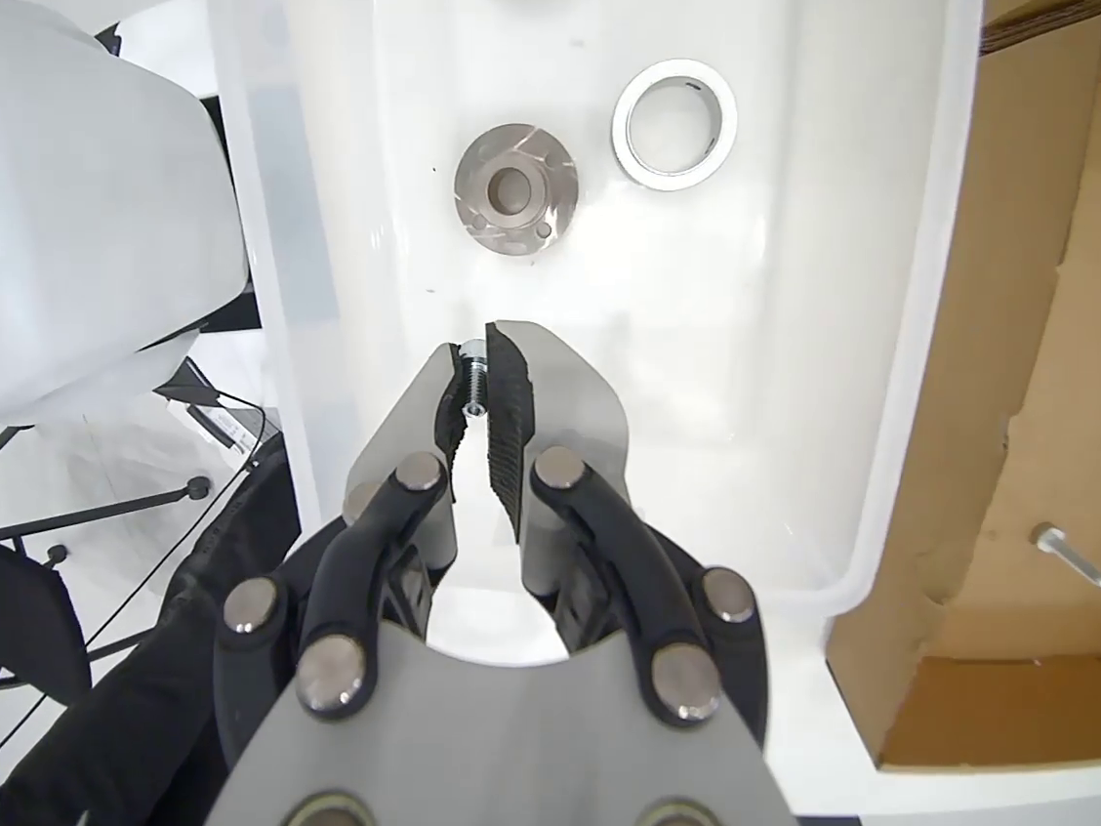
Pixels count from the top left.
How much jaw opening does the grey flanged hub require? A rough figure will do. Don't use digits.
five centimetres
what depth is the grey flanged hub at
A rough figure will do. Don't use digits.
nineteen centimetres
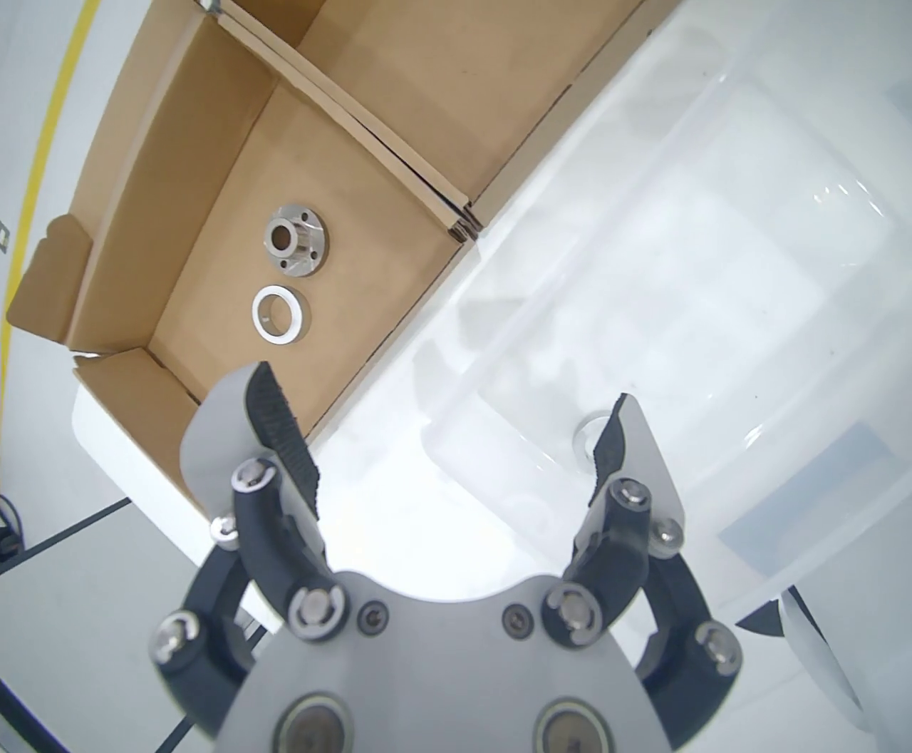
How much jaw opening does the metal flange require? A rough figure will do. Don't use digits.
five centimetres
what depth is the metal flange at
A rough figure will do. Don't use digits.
twenty-five centimetres
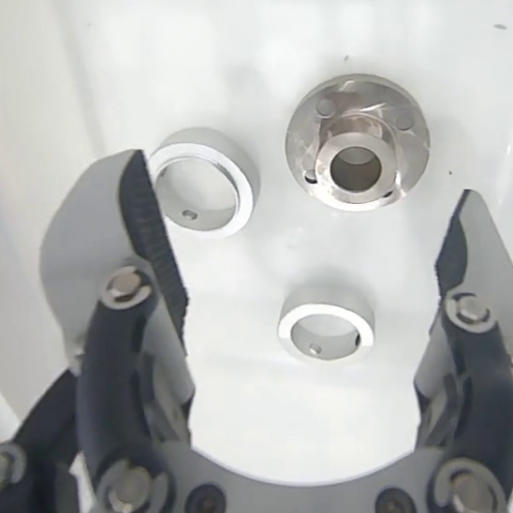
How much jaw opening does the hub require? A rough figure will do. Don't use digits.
five centimetres
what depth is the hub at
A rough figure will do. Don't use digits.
sixteen centimetres
